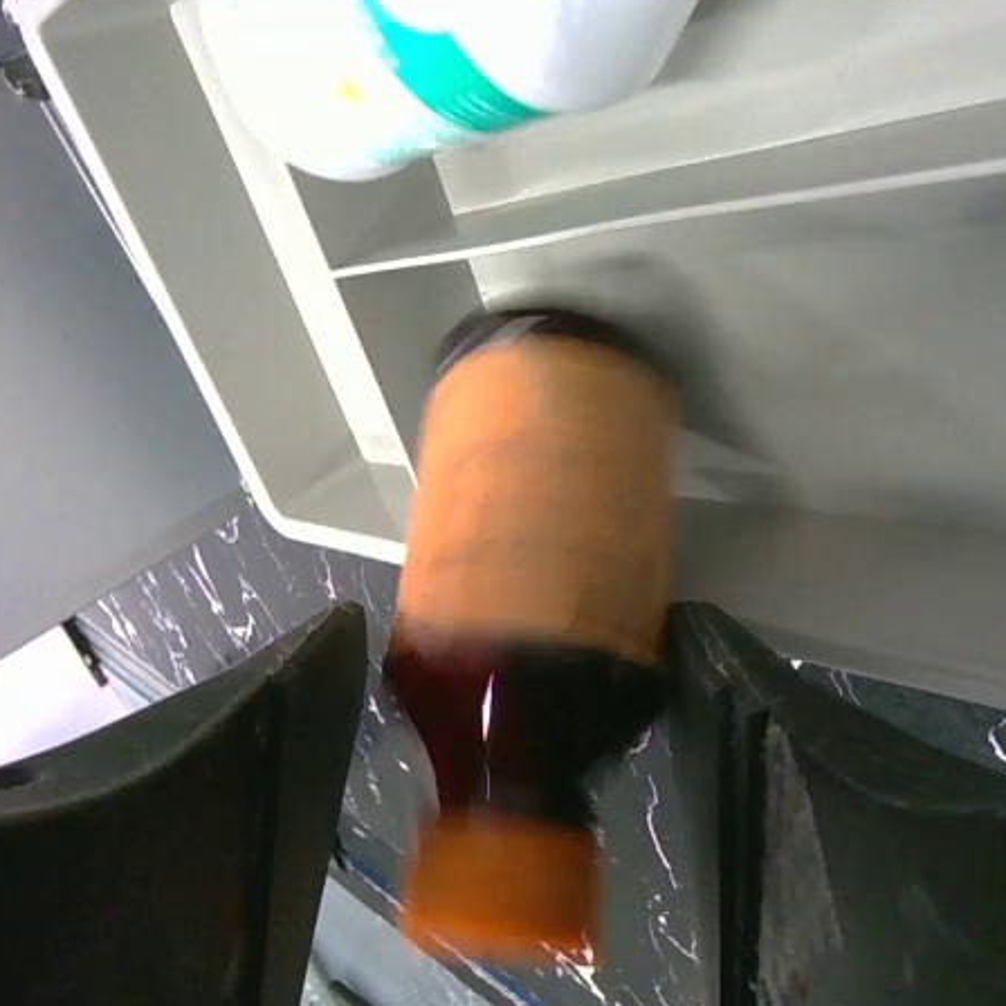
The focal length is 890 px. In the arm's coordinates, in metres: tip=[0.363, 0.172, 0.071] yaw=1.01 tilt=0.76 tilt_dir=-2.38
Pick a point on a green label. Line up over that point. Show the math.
Green label: at (430, 63)
Where the gripper would land: (697, 472)
Offset right in the picture ≈ -0.024 m
Offset up in the picture ≈ 0.079 m
Picture right, in the arm's axes = (cos(yaw), sin(yaw)) = (cos(1.01), sin(1.01)) = (0.532, 0.847)
Picture up, in the arm's axes = (-sin(yaw), cos(yaw)) = (-0.847, 0.532)
Move = offset right * picture right + offset up * picture up = -0.024 * (0.532, 0.847) + 0.079 * (-0.847, 0.532) = (-0.080, 0.022) m
Goal = tip + move = (0.363, 0.172) + (-0.080, 0.022) = (0.283, 0.194) m
Length of the move = sqrt((-0.080)^2 + 0.022^2) = 0.083 m
Already lined up (within 0.02 m)? 0.083 >= 0.02, so no
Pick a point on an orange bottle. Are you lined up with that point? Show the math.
Orange bottle: at (524, 663)
Where the gripper would land: (697, 472)
Offset right in the picture ≈ 0.016 m (measured parallel to the ground, though from here the point appears left of the landing spot)
Offset up in the picture ≈ 0.014 m (measured parallel to the ground, though from here the point appears below the landing spot)
Picture right, in the arm's axes = (cos(yaw), sin(yaw)) = (cos(1.01), sin(1.01)) = (0.532, 0.847)
Picture up, in the arm's axes = (-sin(yaw), cos(yaw)) = (-0.847, 0.532)
Move = offset right * picture right + offset up * picture up = 0.016 * (0.532, 0.847) + 0.014 * (-0.847, 0.532) = (-0.003, 0.021) m
Goal = tip + move = (0.363, 0.172) + (-0.003, 0.021) = (0.360, 0.193) m
Length of the move = sqrt((-0.003)^2 + 0.021^2) = 0.021 m
Lined up (within 0.02 m)? 0.021 >= 0.02, so no
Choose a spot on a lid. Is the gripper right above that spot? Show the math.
Lid: at (504, 888)
Where the gripper would land: (697, 472)
Offset right in the picture ≈ 0.032 m (measured parallel to the ground, though from here the point appears left of the landing spot)
Offset up in the picture ≈ 0.000 m
Picture right, in the arm's axes = (cos(yaw), sin(yaw)) = (cos(1.01), sin(1.01)) = (0.532, 0.847)
Picture up, in the arm's axes = (-sin(yaw), cos(yaw)) = (-0.847, 0.532)
Move = offset right * picture right + offset up * picture up = 0.032 * (0.532, 0.847) + 0.000 * (-0.847, 0.532) = (0.017, 0.027) m
Goal = tip + move = (0.363, 0.172) + (0.017, 0.027) = (0.380, 0.199) m
Length of the move = sqrt(0.017^2 + 0.027^2) = 0.032 m
Lined up (within 0.02 m)? 0.032 >= 0.02, so no
